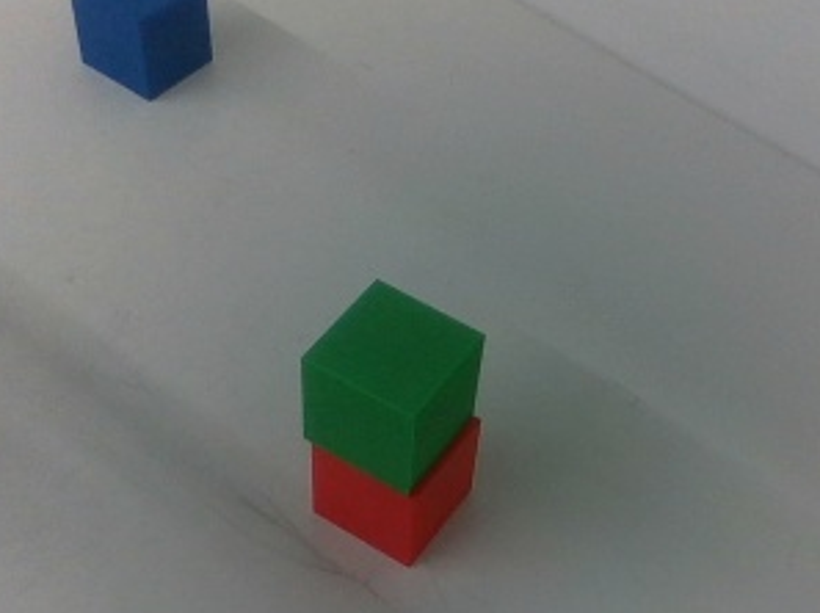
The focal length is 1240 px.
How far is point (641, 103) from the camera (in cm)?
73.4
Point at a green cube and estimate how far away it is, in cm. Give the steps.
Location: (390, 368)
Opposite edges: (347, 459), (431, 306)
Size in pixels = sqrt((431 - 347)**2 + (459 - 306)**2) = 175 px
Actual size ~ 6.6 cm
Depth = focal length * actual size / size in pixels = 1240 * 6.6 / 175 = 46.8 cm
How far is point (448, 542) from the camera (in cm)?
52.8
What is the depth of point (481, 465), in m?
0.56
